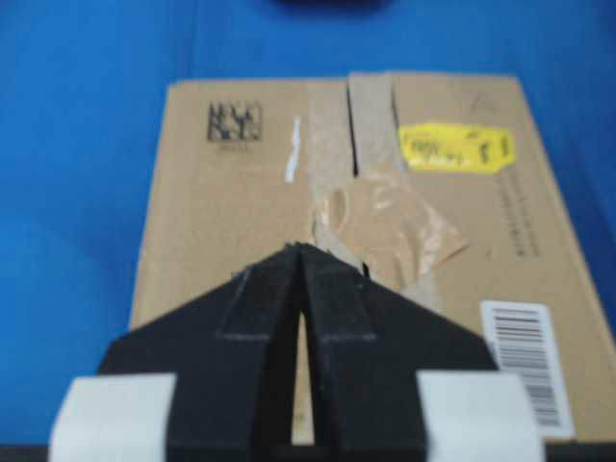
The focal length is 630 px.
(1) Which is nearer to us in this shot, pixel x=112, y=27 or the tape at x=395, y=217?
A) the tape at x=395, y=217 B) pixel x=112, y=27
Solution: A)
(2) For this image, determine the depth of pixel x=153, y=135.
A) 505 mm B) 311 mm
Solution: A)
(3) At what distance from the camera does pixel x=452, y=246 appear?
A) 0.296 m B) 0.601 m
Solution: A)
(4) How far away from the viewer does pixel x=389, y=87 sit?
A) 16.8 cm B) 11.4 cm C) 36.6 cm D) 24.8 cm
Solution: C)
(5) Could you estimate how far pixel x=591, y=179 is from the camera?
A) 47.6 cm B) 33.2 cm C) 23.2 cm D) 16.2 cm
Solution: A)
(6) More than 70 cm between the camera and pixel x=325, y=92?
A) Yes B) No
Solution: B)
